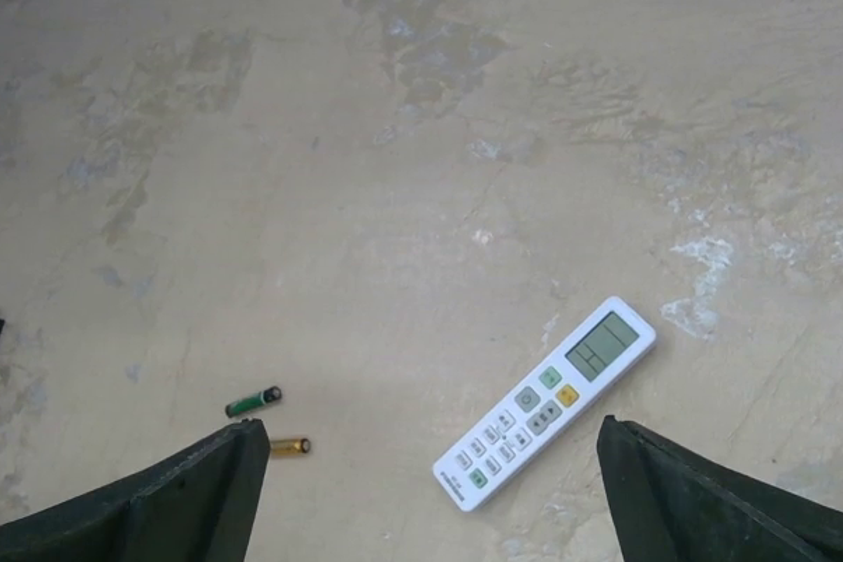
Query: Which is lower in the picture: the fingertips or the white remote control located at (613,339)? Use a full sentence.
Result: The fingertips are lower in the picture.
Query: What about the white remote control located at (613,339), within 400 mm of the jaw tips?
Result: yep
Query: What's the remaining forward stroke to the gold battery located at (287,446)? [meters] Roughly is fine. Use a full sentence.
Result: Measured along the approach axis, the fingertips are short of the gold battery located at (287,446) by 0.14 m.
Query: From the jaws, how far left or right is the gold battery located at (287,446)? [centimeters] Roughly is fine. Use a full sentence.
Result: With respect to the gripper tips, the lateral displacement of the gold battery located at (287,446) is 10 cm to the left.
